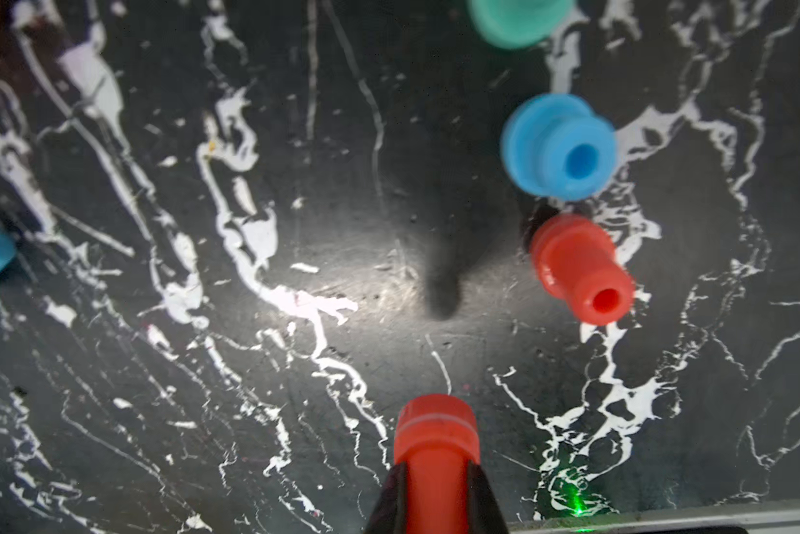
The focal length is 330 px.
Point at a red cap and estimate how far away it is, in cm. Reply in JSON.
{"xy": [580, 274], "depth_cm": 9.4}
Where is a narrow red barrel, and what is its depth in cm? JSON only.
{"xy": [435, 434], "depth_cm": 9.0}
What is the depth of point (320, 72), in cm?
10.0
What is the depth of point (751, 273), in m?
0.128
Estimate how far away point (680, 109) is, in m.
0.102
